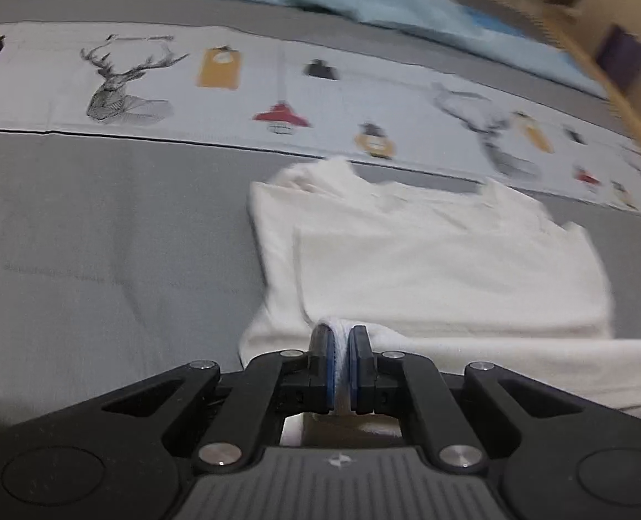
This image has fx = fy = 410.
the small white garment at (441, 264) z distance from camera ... 45.2 centimeters
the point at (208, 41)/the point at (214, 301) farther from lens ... The point at (208, 41)
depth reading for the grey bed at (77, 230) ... 36.6 centimeters
